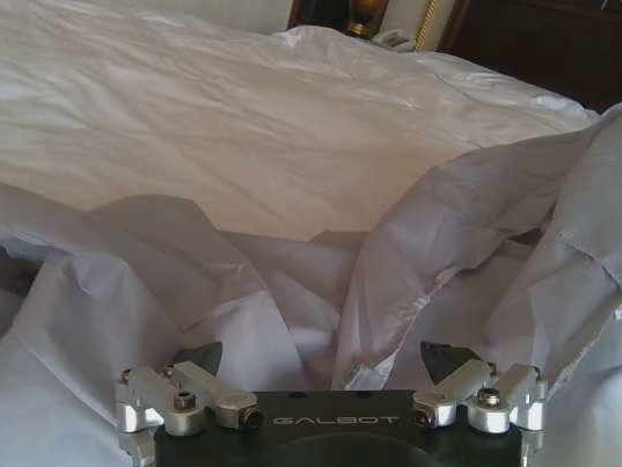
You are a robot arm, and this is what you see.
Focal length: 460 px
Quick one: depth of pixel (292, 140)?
Approximately 27.8 inches.
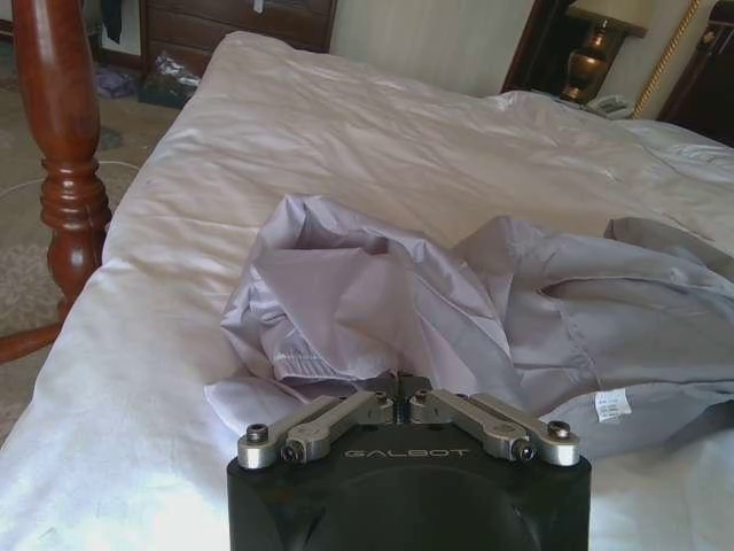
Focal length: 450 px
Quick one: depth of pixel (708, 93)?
Approximately 81.7 inches.
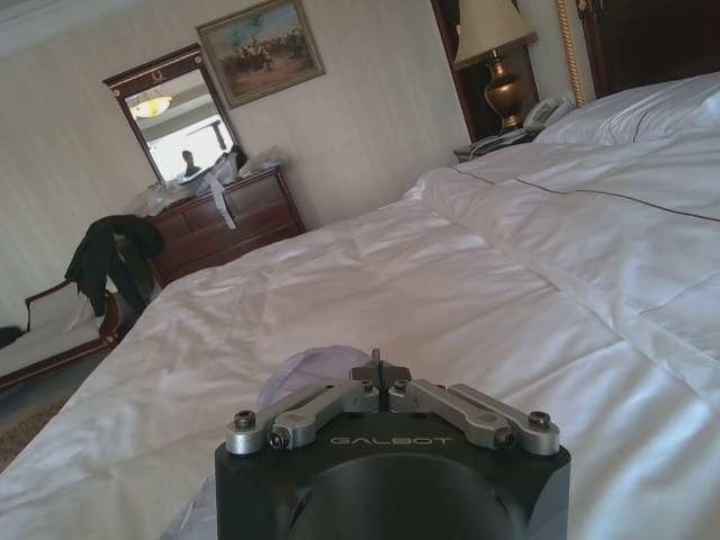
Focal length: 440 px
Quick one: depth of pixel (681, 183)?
Approximately 27.0 inches.
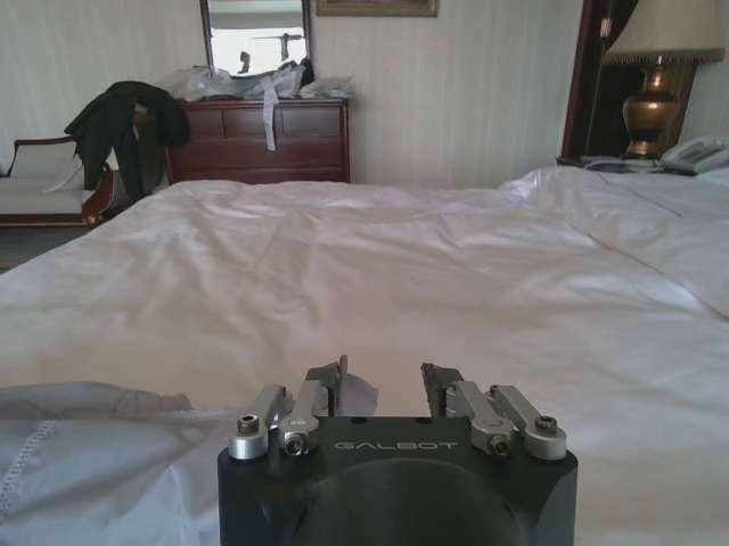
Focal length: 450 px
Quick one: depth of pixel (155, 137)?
Approximately 104.6 inches.
